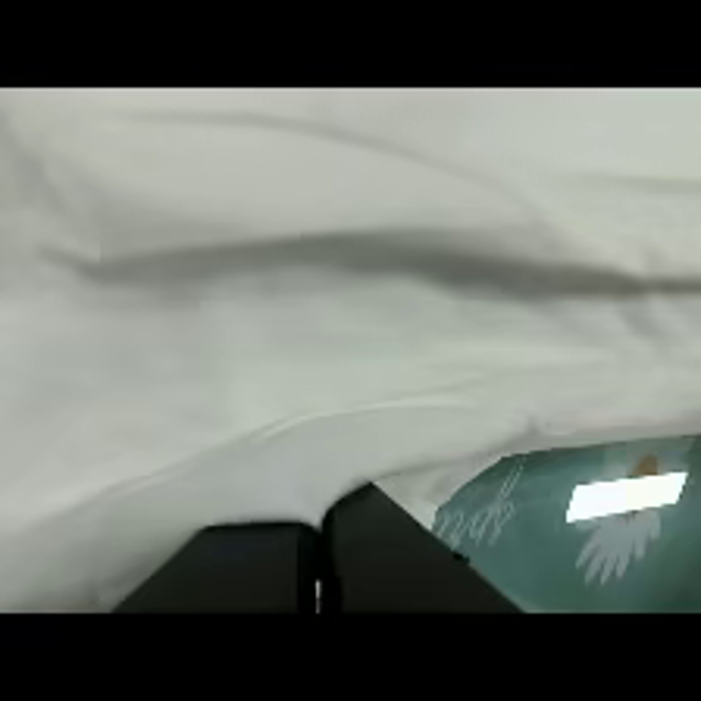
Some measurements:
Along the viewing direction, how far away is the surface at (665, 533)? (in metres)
0.510 metres.
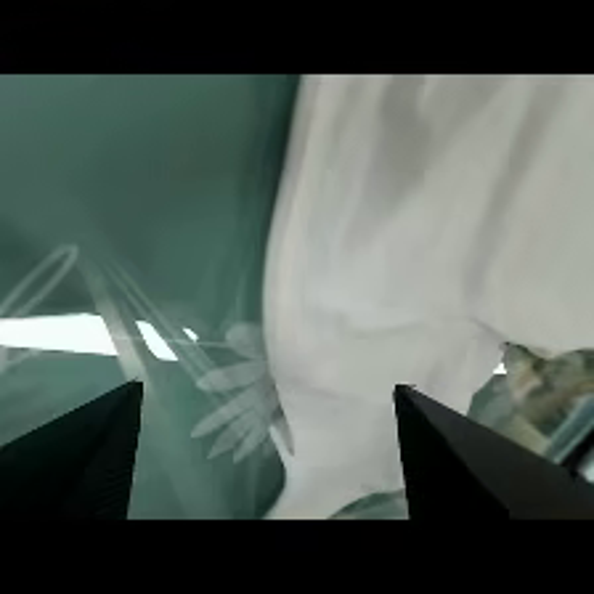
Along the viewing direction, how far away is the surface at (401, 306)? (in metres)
0.317 metres.
